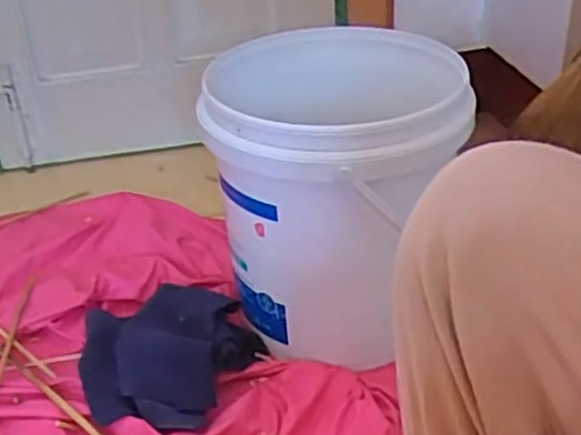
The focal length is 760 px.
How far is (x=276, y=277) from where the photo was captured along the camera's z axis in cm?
82.4

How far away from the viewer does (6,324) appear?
37.61 inches

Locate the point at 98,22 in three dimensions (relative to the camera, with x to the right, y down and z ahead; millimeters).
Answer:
(-329, -334, 1287)

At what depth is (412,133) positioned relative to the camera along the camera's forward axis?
715 mm

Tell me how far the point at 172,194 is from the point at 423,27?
62.0cm

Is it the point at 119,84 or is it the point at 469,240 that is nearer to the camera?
the point at 469,240

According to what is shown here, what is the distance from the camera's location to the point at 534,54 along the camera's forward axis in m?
1.797

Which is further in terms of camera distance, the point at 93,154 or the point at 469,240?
the point at 93,154

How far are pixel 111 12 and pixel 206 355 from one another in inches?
27.39

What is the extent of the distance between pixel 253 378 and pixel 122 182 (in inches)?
22.62

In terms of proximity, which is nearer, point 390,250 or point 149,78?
point 390,250

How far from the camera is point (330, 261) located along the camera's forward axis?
0.790m

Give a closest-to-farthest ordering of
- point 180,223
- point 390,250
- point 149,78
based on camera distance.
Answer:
point 390,250 < point 180,223 < point 149,78

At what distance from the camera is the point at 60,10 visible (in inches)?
50.58

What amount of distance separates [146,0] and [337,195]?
67.9cm

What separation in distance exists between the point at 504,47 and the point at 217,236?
100.3 cm

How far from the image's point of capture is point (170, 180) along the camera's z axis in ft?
4.282

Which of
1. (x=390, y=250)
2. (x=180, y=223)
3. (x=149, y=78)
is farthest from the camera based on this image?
(x=149, y=78)

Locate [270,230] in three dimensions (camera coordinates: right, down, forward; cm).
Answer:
(-2.1, 1.3, 78.8)

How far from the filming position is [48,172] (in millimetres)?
1310

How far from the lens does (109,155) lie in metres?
1.304

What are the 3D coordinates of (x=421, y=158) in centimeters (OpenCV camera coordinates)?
(12.4, -5.6, 72.5)

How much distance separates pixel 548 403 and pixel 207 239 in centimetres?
77.5
